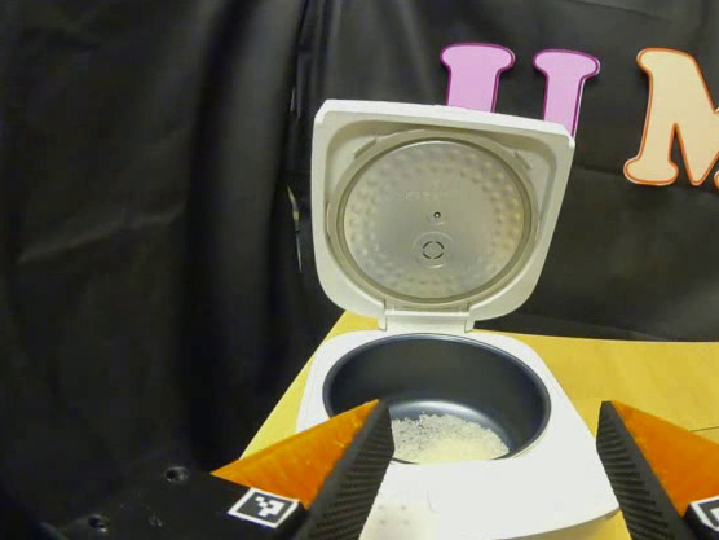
(1) Need depth of the spot at pixel (433, 51) from the camera. Answer in cm. A rough figure will do.
Solution: 69 cm
(2) Need depth of the spot at pixel (649, 272) from the camera. Answer in cm. A rough figure will do.
Solution: 64 cm
(3) Need depth of the spot at pixel (330, 247) from the camera. Answer in cm. A rough figure will do.
Solution: 40 cm
(4) Need depth of the spot at pixel (352, 33) from the camera. Answer in cm. A rough figure will do.
Solution: 70 cm
